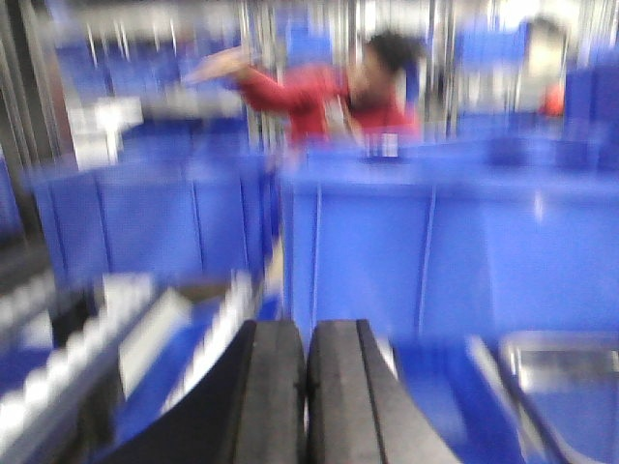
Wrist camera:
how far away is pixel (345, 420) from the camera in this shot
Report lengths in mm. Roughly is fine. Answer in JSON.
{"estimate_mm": 76}
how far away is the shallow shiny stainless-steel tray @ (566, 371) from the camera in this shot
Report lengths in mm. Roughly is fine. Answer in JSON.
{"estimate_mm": 502}
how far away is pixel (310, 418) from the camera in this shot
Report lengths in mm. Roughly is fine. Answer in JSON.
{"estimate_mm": 80}
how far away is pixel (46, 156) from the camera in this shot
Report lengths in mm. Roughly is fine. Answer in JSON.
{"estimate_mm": 789}
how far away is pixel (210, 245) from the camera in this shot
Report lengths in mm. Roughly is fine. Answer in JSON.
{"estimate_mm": 713}
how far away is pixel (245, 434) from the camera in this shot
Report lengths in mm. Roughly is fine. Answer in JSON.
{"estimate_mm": 72}
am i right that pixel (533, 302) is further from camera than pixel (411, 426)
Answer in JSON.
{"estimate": true}
